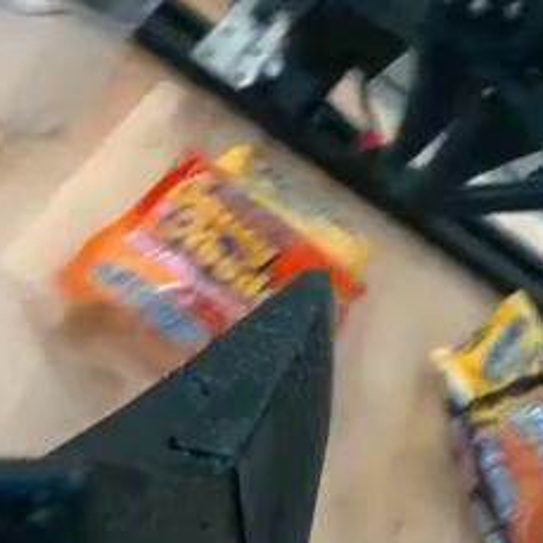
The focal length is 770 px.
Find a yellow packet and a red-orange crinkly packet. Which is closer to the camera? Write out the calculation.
Yellow packet: pixel (496, 359), depth ≈ 55.7 cm
Red-orange crinkly packet: pixel (195, 254), depth ≈ 41.9 cm
Depths: 41.9 < 55.7
Answer: red-orange crinkly packet
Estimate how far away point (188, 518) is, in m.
0.048
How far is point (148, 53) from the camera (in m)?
0.608
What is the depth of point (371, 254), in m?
0.604
